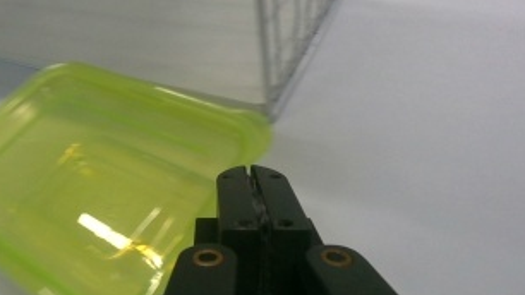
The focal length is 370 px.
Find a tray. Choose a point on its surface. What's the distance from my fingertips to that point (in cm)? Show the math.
Where the fingertips would meet: pixel (246, 205), depth ≈ 11.2 cm
Tray: pixel (86, 184), depth ≈ 22.8 cm
Ahead = object depth - fingertip depth = 22.8 - 11.2 = 11.6 cm
Right of the fingertips ≈ -8.9 cm
Down from the fingertips ≈ -0.4 cm
Straight-line distance = sqrt(ahead^2 + right^2 + down^2) = sqrt(11.6^2 + (-8.9)^2 + (-0.4)^2) = 14.6 cm
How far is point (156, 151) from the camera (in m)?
0.233
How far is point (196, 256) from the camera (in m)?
0.073
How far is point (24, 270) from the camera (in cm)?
14.4
